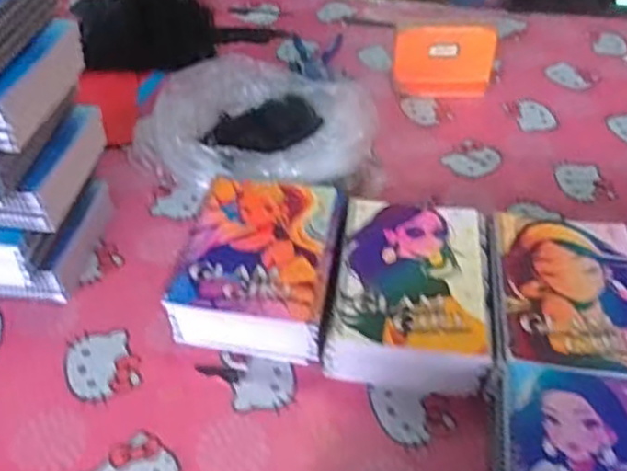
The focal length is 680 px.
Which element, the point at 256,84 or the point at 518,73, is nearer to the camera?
the point at 256,84

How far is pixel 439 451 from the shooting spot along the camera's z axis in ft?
2.221

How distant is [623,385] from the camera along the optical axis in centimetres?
64.2

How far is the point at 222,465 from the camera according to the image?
665 mm

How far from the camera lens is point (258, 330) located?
75.5 cm

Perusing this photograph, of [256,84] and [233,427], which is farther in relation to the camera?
[256,84]

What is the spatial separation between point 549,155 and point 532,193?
0.096 metres

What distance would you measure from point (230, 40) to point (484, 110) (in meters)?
0.467

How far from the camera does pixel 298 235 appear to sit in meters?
0.767

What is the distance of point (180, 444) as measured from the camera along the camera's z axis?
0.679m

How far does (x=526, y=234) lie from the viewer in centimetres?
77.4

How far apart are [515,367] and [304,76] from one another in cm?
56.5

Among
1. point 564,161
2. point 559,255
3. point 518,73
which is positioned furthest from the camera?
point 518,73

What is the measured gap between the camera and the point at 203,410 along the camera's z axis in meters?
0.703

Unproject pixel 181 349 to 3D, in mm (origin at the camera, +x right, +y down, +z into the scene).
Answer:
(-140, 119, 750)

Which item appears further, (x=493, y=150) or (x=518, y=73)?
(x=518, y=73)

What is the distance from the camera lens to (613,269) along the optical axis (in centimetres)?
72.9

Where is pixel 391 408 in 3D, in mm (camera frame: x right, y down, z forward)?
(78, 171, 708)

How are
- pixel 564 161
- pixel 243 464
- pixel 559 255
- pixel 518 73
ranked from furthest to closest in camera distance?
1. pixel 518 73
2. pixel 564 161
3. pixel 559 255
4. pixel 243 464

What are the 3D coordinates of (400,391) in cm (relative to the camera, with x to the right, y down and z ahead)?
(9.0, 15.9, 72.7)

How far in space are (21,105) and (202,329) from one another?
0.964 ft

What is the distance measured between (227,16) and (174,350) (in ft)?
2.549

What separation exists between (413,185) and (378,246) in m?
0.212
